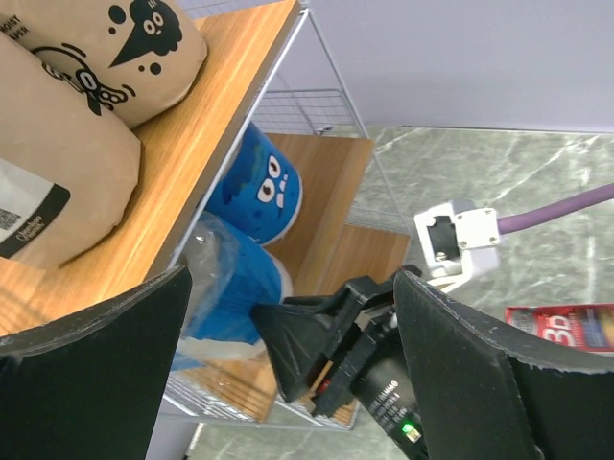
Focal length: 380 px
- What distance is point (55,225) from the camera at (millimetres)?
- approx. 210 mm
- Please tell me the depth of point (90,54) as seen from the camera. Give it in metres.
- approx. 0.225 m
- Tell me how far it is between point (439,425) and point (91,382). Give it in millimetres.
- approx. 87 mm
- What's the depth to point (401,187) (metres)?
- approx. 0.649 m
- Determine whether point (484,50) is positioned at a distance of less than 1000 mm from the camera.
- yes
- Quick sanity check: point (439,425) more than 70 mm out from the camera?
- yes
